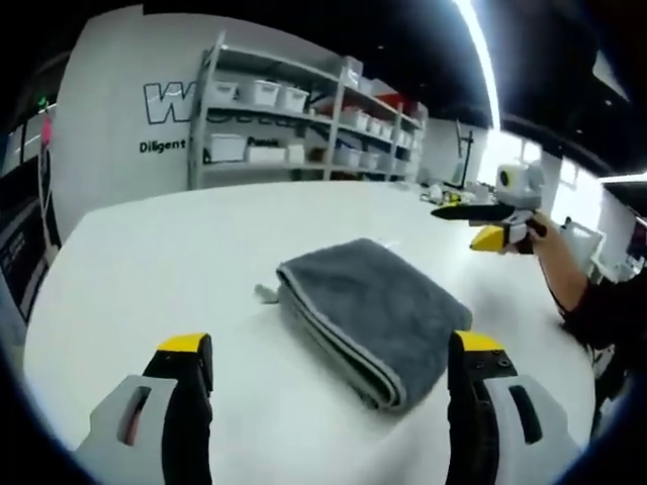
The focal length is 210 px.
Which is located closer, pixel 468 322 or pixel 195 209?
pixel 468 322

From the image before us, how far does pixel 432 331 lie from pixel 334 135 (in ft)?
8.268

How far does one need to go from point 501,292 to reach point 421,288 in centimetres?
27.2

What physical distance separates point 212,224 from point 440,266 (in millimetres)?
483

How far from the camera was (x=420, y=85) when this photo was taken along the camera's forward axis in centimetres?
320.0

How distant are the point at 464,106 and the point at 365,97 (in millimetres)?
3000

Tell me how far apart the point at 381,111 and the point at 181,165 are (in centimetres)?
310.0

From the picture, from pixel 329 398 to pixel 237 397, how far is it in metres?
0.076

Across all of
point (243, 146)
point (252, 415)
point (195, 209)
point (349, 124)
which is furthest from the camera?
point (349, 124)

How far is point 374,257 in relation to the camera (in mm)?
255

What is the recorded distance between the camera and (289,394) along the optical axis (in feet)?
0.466

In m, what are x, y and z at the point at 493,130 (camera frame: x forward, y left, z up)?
(3.807, -4.389, 2.932)

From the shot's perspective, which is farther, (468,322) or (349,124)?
(349,124)

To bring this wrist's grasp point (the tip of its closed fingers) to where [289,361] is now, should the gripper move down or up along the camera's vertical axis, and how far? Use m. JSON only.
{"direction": "down", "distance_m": 0.059}

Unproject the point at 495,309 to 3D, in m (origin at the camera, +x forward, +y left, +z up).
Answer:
(0.270, -0.288, -0.116)

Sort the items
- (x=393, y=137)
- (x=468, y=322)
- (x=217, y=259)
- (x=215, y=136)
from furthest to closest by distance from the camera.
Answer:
1. (x=393, y=137)
2. (x=215, y=136)
3. (x=217, y=259)
4. (x=468, y=322)

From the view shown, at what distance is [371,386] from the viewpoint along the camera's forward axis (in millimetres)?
142

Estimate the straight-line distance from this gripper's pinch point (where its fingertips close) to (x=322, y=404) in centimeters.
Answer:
8.2

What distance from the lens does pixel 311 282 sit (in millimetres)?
204

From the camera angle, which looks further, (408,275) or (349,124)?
(349,124)

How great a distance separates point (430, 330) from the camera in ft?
0.569

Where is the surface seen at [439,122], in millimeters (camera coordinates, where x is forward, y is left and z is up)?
(4522, -2981, 3179)

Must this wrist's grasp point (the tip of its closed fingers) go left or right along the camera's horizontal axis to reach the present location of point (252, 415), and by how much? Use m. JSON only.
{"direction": "left", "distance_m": 0.055}

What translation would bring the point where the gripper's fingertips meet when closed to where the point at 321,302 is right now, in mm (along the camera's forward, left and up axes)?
(63, 2, -4)

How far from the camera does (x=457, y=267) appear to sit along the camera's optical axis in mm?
401

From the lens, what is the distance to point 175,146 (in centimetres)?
167.7

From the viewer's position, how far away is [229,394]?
0.128 m
